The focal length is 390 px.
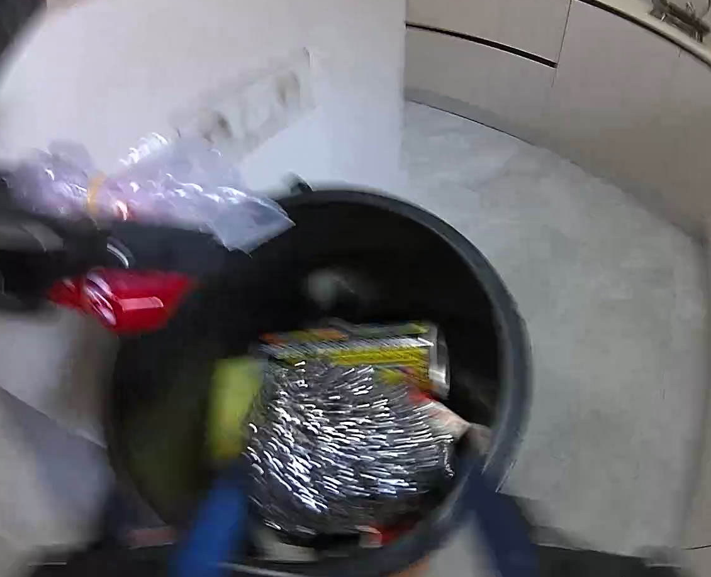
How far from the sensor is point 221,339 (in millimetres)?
308

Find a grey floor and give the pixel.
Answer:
(588, 279)

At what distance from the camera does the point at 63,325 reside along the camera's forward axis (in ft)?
0.873

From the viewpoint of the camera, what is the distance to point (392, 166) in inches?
28.78

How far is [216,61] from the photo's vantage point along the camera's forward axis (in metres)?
0.298

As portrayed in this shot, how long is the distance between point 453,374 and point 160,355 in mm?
204

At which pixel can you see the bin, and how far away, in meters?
(513, 335), 0.192 meters

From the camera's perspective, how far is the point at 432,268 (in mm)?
255

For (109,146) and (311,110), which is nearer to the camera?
(109,146)

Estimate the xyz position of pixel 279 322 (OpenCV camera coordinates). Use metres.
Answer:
(-0.069, 0.030, 0.346)

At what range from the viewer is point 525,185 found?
136.2cm

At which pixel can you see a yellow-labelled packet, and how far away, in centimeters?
(368, 351), 25.1 centimeters

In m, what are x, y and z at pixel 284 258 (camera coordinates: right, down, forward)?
(-0.055, -0.024, 0.297)

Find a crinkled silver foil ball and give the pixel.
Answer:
[349,436]

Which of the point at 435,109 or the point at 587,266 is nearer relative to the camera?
the point at 587,266

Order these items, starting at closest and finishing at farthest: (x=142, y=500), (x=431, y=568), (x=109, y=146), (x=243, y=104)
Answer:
(x=142, y=500) → (x=109, y=146) → (x=243, y=104) → (x=431, y=568)

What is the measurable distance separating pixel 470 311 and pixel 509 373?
60 millimetres

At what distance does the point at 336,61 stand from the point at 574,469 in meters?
0.940

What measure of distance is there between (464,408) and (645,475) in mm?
911

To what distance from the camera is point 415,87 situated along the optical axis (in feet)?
5.641

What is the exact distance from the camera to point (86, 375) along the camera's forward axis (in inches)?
12.03
